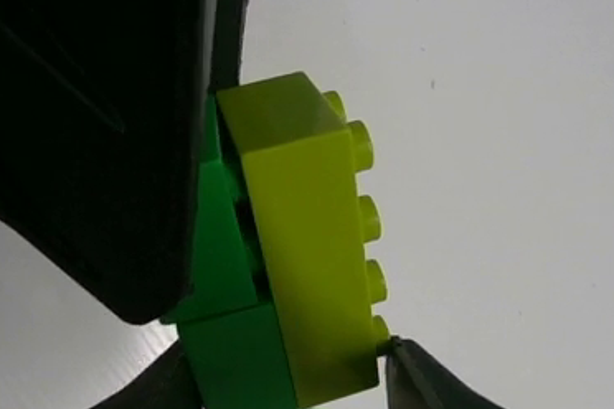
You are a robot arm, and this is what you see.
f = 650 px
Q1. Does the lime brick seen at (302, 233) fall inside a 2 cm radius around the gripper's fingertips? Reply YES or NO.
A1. NO

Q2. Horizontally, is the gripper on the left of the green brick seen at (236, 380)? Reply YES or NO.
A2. NO

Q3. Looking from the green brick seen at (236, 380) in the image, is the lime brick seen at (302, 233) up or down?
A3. Up

